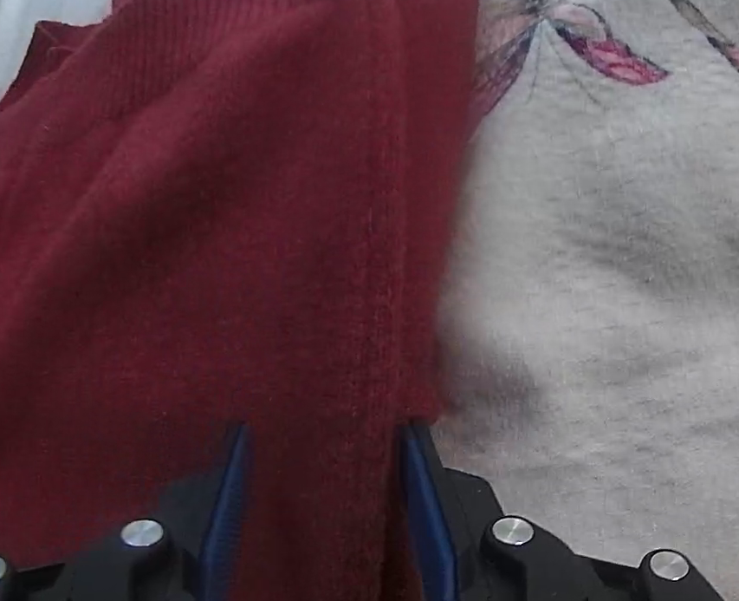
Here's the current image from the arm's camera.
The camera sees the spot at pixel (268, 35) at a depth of 0.164 meters.
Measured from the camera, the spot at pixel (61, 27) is 0.300 meters away.
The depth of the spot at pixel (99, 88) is 0.216 meters.
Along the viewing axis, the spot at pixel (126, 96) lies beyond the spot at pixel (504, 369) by 0.071 meters.
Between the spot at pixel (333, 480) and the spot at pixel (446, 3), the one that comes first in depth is the spot at pixel (333, 480).
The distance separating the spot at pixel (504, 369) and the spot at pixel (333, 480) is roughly 0.053 meters.
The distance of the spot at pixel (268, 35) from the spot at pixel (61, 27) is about 0.255 meters.
